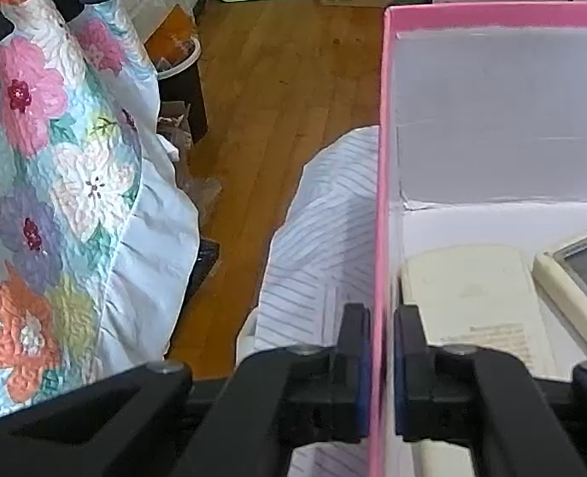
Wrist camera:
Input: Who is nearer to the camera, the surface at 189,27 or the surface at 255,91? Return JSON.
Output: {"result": "surface at 189,27"}
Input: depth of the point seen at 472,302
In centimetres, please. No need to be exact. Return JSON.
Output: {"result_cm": 25}
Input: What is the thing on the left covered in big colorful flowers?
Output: A floral quilt or bedspread
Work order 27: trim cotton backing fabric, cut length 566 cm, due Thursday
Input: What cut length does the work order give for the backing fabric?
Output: The work order gives a cut length of 566 cm.
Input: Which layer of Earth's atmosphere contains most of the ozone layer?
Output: The stratosphere
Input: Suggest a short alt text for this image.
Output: Gripper at a pink-edged box
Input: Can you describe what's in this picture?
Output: A black gripper is at the pink edge of an open white box holding cream-colored items, with a striped cloth, a flowered quilt and a wooden floor beyond it.
